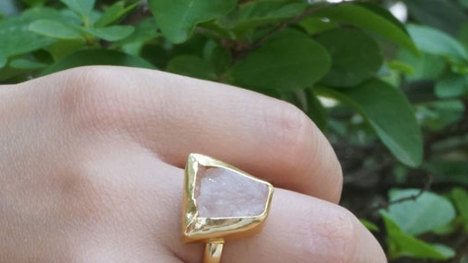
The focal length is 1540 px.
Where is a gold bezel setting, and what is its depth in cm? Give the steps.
Location: (218, 223)
Edge pixels: (184, 177), (252, 233)
Apparent size = √((252 - 184)² + (233 - 177)²) = 88 px
True size ≈ 1.5 cm
Depth = focal length · true size / apparent size = 1540 · 1.5 / 88 = 26.2 cm
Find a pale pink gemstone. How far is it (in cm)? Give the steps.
Location: (229, 194)
Edge pixels: (197, 188), (265, 200)
Apparent size = √((265 - 197)² + (200 - 188)²) = 69 px
True size ≈ 1.2 cm
Depth = focal length · true size / apparent size = 1540 · 1.2 / 69 = 26.8 cm
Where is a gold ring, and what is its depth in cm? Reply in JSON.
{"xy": [221, 205], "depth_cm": 26.5}
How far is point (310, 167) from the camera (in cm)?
28.4
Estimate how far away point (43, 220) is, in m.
0.270
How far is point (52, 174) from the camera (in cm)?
27.1
